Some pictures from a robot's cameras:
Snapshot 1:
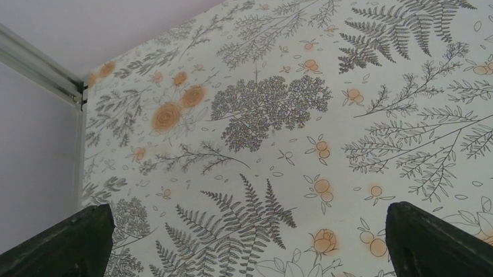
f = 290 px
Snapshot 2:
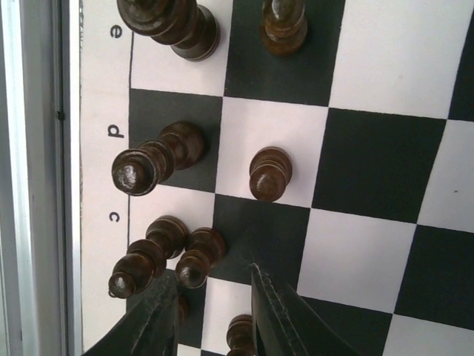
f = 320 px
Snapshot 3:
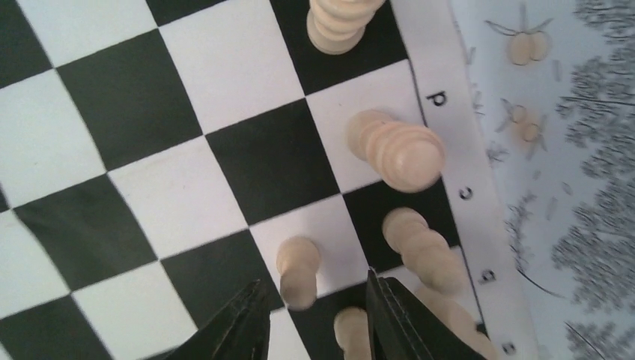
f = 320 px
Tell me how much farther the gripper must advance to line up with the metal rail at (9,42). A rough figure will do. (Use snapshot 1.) 0.31 m.
